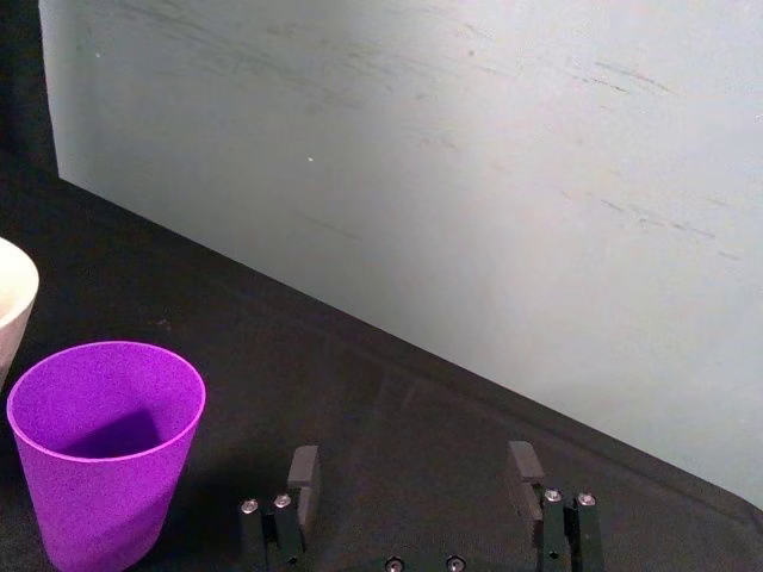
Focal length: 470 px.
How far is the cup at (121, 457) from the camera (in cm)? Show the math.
Actual span ≈ 8.9 cm
Edges: (90, 345), (147, 549)
Apparent span = √((147 − 90)² + (549 − 345)²) = 212 px
Distance = focal length × actual span / apparent span = 470 × 8.9 / 212 = 19.7 cm
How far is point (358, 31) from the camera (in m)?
0.625
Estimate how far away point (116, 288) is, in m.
0.362
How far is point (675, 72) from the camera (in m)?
0.531
